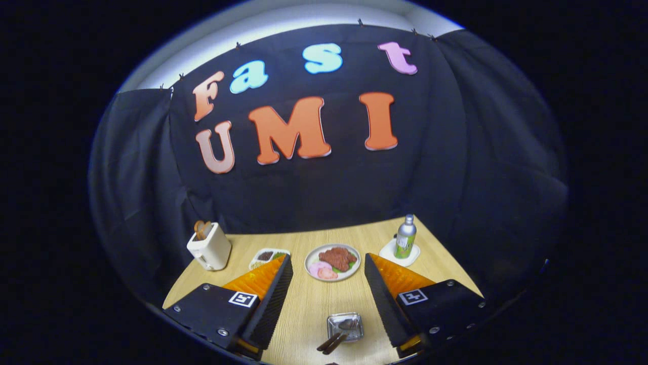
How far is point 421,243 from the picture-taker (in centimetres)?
58.2

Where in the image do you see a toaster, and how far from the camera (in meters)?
(209, 246), 0.508 meters

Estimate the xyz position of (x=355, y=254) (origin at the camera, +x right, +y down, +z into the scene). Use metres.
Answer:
(0.103, 0.282, 0.578)

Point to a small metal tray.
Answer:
[345,326]

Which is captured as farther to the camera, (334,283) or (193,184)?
(193,184)

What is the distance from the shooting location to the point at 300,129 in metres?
0.71

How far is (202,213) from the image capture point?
95.4cm

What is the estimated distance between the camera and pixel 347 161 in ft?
2.48

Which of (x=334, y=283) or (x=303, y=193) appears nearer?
(x=334, y=283)

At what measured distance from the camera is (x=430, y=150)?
0.69m

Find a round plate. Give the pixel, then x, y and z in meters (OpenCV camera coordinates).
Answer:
[332, 262], at (0.018, 0.303, 0.547)

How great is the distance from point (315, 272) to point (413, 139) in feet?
2.54

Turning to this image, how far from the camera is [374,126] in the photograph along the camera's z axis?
679 millimetres

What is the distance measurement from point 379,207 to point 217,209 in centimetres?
103.1

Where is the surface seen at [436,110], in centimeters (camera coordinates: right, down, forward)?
(53.6, -44.4, 60.3)

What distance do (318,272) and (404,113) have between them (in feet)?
2.76

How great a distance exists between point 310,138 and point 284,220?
53.9 centimetres

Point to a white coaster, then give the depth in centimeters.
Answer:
[413,257], 51.2 centimeters

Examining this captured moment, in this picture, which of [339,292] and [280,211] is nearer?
[339,292]

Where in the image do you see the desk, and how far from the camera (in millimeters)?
(309, 304), 390 millimeters

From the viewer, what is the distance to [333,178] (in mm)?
793

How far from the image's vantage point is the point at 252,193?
0.86 metres

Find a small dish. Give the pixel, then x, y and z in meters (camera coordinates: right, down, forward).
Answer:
(268,256), at (-0.256, 0.335, 0.631)
